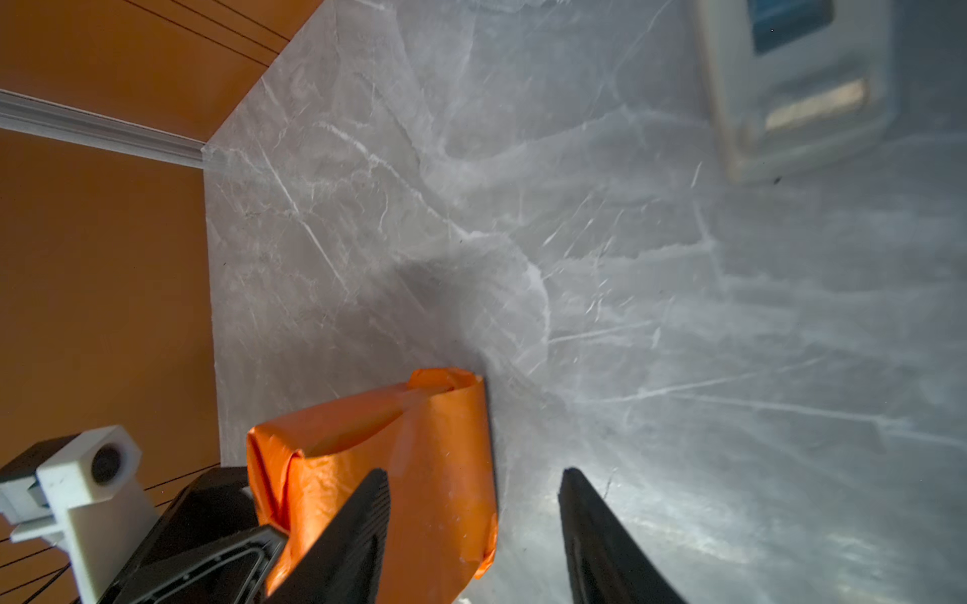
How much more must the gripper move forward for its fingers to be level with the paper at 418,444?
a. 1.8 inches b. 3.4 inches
b
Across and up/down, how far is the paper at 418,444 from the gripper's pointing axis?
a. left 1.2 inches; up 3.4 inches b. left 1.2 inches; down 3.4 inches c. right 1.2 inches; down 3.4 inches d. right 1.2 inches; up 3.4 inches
b
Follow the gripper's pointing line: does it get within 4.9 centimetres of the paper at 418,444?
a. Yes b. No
b
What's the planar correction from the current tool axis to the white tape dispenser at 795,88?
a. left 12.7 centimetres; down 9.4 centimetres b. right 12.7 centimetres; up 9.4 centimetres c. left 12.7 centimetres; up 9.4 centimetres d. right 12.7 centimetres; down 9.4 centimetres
b
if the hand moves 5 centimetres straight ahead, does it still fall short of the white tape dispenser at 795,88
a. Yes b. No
a
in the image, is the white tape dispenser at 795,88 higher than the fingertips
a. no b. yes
b
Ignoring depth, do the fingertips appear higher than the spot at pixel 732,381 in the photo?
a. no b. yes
a
